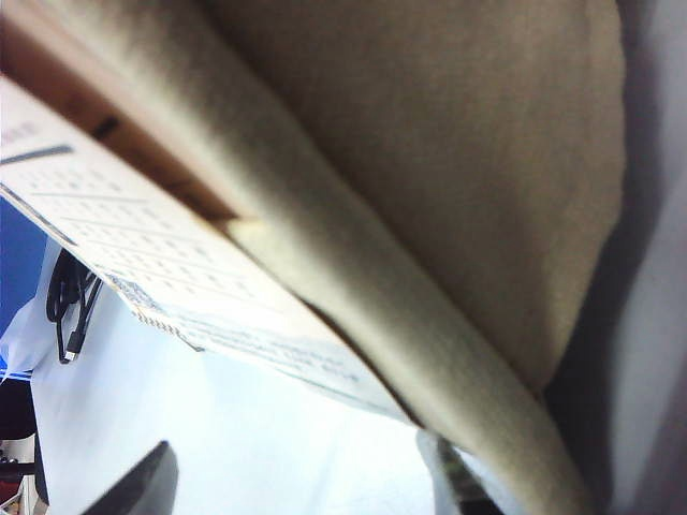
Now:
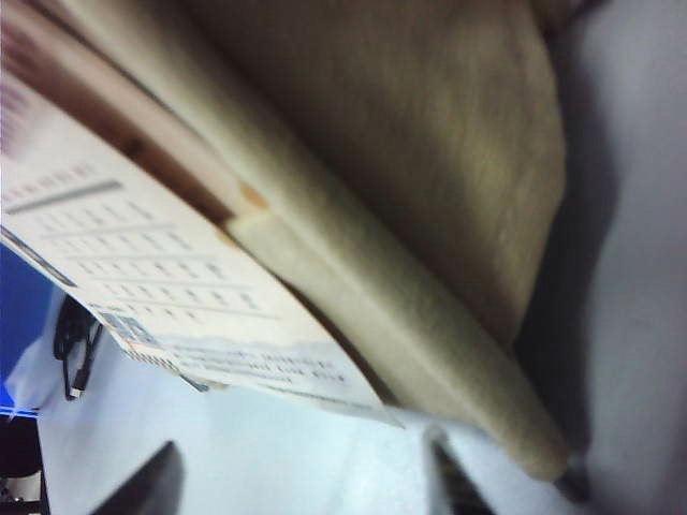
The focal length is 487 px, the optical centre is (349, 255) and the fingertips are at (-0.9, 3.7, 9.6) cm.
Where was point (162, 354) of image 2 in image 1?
[169, 321]
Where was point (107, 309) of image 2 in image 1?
[111, 271]
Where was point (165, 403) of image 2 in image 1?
[166, 370]
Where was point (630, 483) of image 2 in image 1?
out of view
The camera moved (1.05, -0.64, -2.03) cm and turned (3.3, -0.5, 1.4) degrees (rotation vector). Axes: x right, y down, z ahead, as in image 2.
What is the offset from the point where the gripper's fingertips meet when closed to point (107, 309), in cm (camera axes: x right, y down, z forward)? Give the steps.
In image 1: (111, 271)
Lens distortion: small
Corrected for the turn = (111, 271) rotated by (-3.3, 0.5, -1.4) degrees = (116, 305)
Parallax in x = 116 - 107 = 9 px, too small to triangulate
Depth by eye ≈ 16.2 cm
Right of the camera = (x - centre x) · depth / focal length = (107 - 349) · 16.2 / 487 = -8.1 cm
Down from the camera = (y - centre y) · depth / focal length = (309 - 255) · 16.2 / 487 = 1.8 cm
From the fingertips = (right, down, depth) - fingertips = (-8.1, 1.8, 16.2) - (-0.9, 3.7, 9.6) = (-7.2, -1.9, 6.6) cm
If I closed now, would that point be between the fingertips? no
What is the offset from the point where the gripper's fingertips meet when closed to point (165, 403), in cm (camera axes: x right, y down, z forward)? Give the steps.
In image 1: (166, 370)
Lens distortion: small
Corrected for the turn = (166, 370) rotated by (-3.3, 0.5, -1.4) degrees = (171, 404)
Parallax in x = 171 - 165 = 6 px, too small to triangulate
Depth by eye ≈ 28.0 cm
Right of the camera = (x - centre x) · depth / focal length = (165 - 349) · 28.0 / 487 = -10.6 cm
Down from the camera = (y - centre y) · depth / focal length = (403 - 255) · 28.0 / 487 = 8.5 cm
From the fingertips = (right, down, depth) - fingertips = (-10.6, 8.5, 28.0) - (-0.9, 3.7, 9.6) = (-9.7, 4.8, 18.4) cm
If I closed now, would that point be between the fingertips? no
